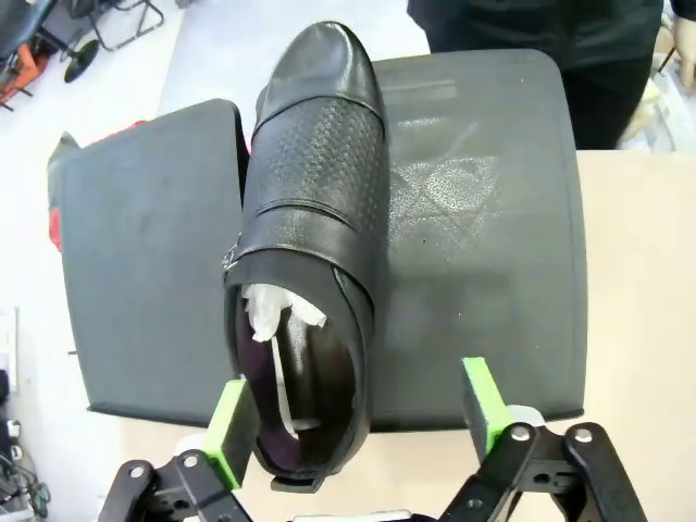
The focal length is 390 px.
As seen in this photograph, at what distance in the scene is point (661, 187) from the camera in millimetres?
290

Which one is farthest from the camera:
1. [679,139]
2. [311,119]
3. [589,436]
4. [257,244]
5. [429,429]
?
[679,139]

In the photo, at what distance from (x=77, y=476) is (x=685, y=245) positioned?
2.341 meters

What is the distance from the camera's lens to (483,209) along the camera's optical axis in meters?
0.235

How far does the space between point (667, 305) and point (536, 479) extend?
30.3cm

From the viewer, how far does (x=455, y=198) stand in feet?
0.783

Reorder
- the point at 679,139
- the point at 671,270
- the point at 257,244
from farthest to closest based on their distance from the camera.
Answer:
the point at 679,139
the point at 671,270
the point at 257,244

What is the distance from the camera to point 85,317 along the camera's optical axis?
1.020 ft

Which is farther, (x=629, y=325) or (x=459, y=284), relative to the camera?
(x=629, y=325)

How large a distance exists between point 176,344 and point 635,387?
0.390m

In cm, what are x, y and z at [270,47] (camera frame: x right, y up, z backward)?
(-34.5, 95.3, -149.7)

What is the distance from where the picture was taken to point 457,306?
0.244m

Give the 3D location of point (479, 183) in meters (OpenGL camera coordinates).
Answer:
(0.081, 0.053, -0.234)

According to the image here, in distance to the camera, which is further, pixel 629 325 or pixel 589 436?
pixel 629 325

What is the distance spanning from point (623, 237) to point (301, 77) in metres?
0.298

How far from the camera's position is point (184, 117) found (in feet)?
0.896

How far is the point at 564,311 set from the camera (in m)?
0.227

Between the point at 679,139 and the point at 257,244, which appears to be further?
the point at 679,139

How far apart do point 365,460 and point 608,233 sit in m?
0.295

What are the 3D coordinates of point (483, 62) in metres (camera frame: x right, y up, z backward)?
(0.087, 0.135, -0.225)

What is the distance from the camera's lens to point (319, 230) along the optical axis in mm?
175

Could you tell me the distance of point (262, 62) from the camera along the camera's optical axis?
58.55 inches

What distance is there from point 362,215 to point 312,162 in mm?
36
